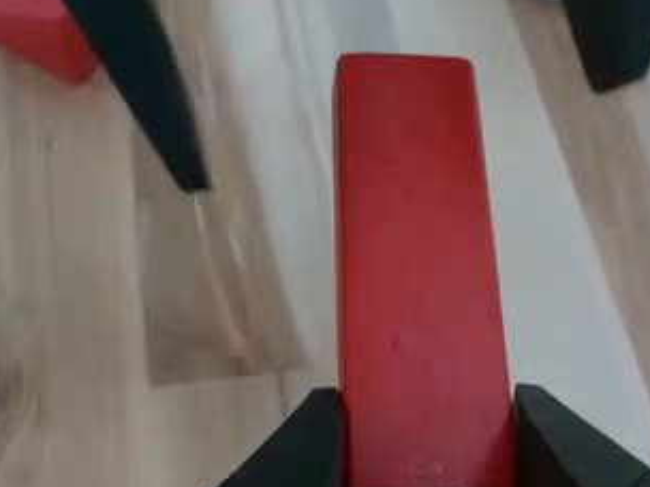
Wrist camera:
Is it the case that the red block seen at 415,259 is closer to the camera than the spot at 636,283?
yep
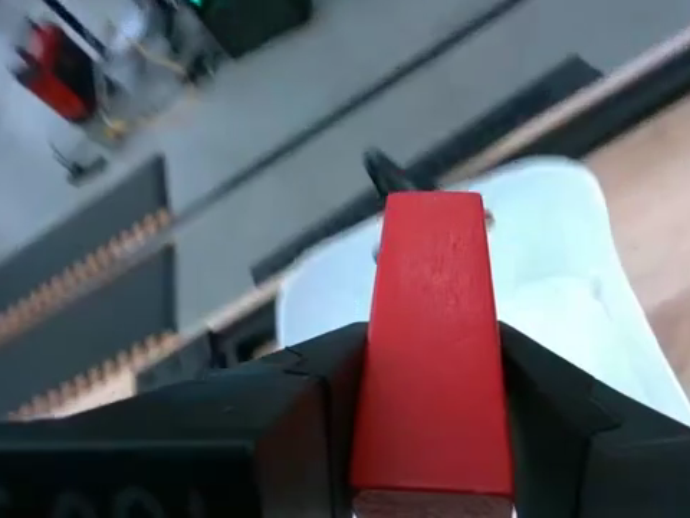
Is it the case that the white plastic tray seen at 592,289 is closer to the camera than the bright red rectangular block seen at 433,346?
nope
